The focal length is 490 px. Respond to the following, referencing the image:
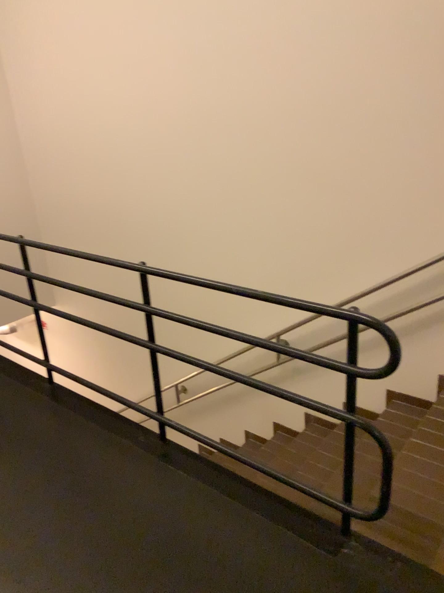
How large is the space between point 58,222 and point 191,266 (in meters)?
1.63

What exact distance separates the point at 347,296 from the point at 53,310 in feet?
5.38

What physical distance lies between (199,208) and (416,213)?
146 centimetres

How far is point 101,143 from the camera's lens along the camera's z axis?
3.75 m

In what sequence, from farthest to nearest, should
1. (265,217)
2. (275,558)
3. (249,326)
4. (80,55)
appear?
1. (80,55)
2. (249,326)
3. (265,217)
4. (275,558)

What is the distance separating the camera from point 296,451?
296 cm

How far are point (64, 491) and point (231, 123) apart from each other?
85.4 inches

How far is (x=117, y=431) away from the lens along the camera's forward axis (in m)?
2.41

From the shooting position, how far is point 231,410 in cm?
383

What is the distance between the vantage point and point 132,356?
4449 millimetres

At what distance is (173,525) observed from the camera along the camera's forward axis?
6.08ft

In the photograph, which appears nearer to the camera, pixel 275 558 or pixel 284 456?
pixel 275 558

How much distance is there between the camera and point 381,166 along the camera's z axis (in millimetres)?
2451

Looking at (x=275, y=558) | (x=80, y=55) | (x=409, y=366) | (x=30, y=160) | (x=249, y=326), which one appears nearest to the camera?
(x=275, y=558)

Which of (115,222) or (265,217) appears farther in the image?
(115,222)

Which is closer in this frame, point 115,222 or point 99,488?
point 99,488

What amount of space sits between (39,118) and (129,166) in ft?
3.73

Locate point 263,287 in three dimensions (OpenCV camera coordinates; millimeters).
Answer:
(276, -18, 3172)

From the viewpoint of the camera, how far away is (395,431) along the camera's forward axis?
2.42m

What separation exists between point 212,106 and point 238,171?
1.37ft

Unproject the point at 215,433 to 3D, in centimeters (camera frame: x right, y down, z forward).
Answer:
(-5, 115, 394)

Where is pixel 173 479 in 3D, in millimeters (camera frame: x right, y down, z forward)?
(-203, 807, 2088)

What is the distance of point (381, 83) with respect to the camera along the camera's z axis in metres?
2.31
